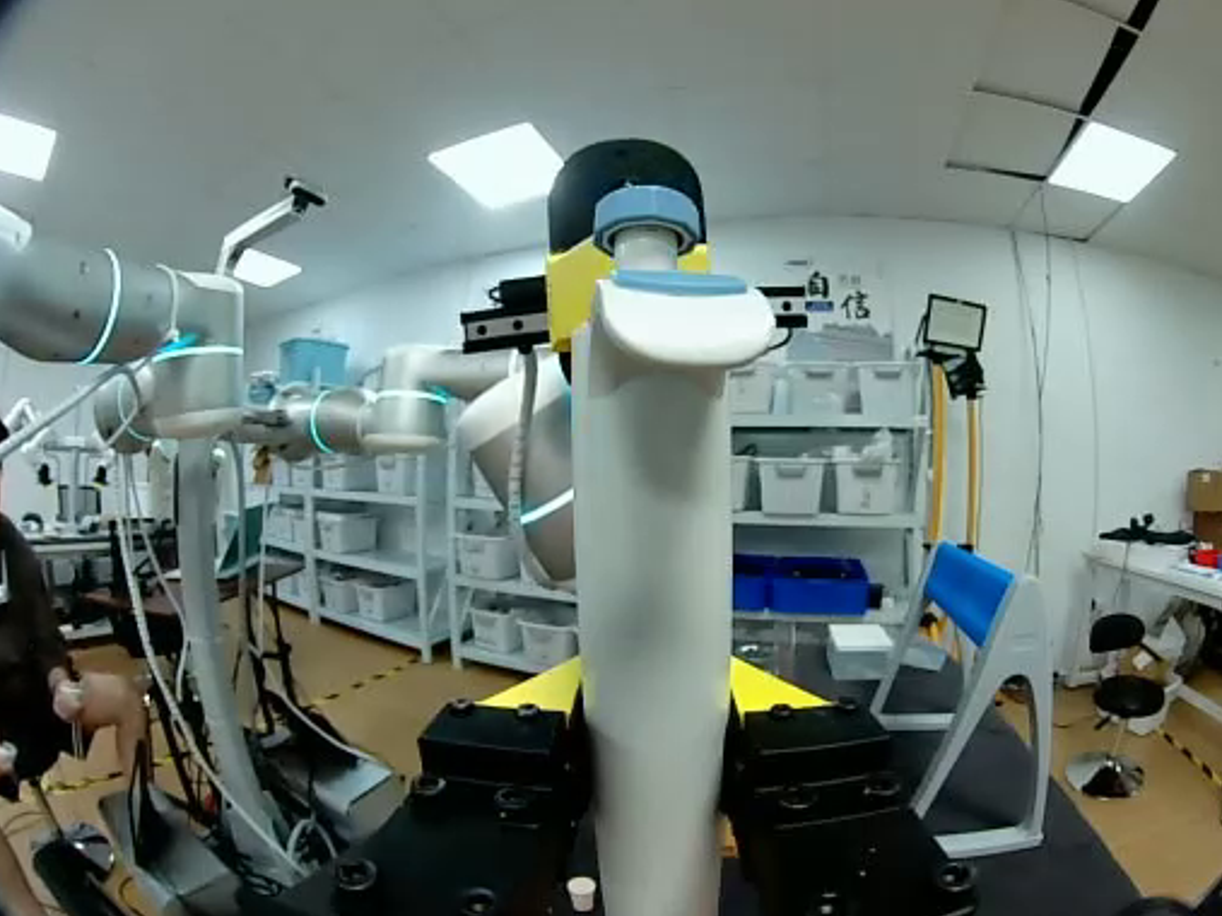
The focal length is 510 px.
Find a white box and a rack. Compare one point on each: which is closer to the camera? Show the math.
White box: pixel (789, 480), depth: about 203.9 cm
Rack: pixel (420, 541), depth: about 258.6 cm
Compare the depths: 203.9 < 258.6
Answer: white box
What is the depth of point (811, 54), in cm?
132.9
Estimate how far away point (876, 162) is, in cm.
197.4
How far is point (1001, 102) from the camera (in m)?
1.29
